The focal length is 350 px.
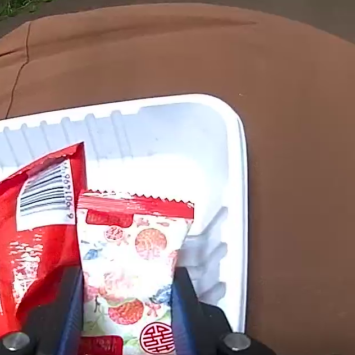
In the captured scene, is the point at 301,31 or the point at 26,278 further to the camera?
the point at 301,31

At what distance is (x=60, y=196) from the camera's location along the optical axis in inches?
4.85

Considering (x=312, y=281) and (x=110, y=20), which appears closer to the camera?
(x=312, y=281)

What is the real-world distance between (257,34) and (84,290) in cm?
22.3

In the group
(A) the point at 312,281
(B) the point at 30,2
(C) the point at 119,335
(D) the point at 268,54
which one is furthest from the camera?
(B) the point at 30,2

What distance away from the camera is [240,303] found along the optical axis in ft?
0.397

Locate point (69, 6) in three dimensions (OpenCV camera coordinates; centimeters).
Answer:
(-46.9, -79.8, 139.4)

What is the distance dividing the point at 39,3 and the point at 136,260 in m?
1.813

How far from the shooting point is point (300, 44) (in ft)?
0.761

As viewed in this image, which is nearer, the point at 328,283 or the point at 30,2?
the point at 328,283

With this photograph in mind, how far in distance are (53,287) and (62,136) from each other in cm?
11.0

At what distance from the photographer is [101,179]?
19.7 centimetres

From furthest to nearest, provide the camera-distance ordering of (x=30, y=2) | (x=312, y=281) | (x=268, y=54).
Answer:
(x=30, y=2)
(x=268, y=54)
(x=312, y=281)

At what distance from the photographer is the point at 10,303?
10.6 centimetres

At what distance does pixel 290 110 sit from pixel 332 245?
0.087 m

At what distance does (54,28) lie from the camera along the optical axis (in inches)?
11.63

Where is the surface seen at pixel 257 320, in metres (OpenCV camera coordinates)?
(0.037, 0.063, 0.143)

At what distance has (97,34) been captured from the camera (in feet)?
0.915

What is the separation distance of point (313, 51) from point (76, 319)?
0.229 meters

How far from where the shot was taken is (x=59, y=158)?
0.132 metres

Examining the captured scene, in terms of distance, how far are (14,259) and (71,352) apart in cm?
4.9

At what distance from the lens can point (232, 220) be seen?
5.43 inches

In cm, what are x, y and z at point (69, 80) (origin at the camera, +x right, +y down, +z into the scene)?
(-8.3, -7.7, 25.5)
